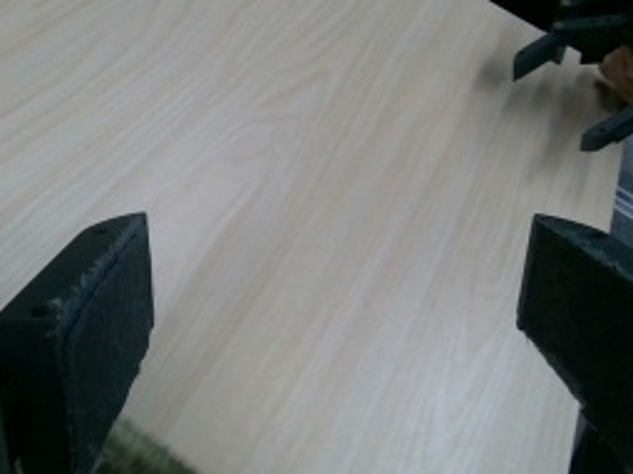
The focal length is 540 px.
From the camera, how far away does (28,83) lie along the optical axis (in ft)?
1.037

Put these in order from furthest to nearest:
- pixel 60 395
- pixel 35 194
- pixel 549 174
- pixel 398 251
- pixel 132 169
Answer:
1. pixel 549 174
2. pixel 398 251
3. pixel 132 169
4. pixel 35 194
5. pixel 60 395

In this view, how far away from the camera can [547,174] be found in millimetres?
415

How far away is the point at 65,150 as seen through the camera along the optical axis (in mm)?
300

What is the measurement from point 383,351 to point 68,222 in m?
0.183

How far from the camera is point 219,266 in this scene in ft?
0.970

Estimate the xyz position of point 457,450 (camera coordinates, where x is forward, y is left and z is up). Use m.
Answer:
(0.284, -0.072, -0.109)

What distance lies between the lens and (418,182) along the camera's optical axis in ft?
1.219

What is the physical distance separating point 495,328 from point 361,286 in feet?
0.281

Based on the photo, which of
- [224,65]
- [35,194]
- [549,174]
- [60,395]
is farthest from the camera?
[549,174]

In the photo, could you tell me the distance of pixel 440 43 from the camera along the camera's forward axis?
0.463 metres

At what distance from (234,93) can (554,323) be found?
309 millimetres

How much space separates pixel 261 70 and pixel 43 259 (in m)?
0.201

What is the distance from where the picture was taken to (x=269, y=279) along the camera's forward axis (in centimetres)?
30.1

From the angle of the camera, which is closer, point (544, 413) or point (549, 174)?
point (544, 413)

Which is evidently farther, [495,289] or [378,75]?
[378,75]

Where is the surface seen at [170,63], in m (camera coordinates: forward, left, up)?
(0.360, 0.100, 0.119)

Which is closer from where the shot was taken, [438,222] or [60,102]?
[60,102]

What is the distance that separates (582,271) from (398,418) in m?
0.217

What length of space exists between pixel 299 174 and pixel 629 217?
1.302 metres

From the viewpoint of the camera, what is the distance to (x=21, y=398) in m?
0.067

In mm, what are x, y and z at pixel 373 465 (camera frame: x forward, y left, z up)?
(268, -27, -111)

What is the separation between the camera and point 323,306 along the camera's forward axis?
0.993 ft
